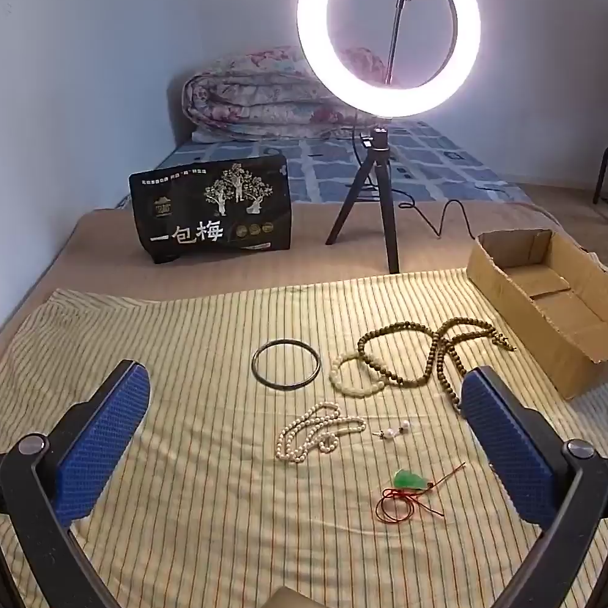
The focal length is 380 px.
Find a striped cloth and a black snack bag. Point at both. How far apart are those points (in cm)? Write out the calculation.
Striped cloth: pixel (200, 523), depth ≈ 23.1 cm
Black snack bag: pixel (206, 205), depth ≈ 52.8 cm
Gap across the image ≈ 28.7 cm
Depth gap = 52.8 - 23.1 = 29.7 cm
Distance = sqrt(gap across the image^2 + depth gap^2) = sqrt(28.7^2 + 29.7^2) = 41.3 cm
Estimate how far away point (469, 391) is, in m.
0.101
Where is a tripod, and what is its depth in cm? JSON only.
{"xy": [376, 145], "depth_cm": 49.3}
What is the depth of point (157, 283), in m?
0.507
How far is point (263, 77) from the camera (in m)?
1.136
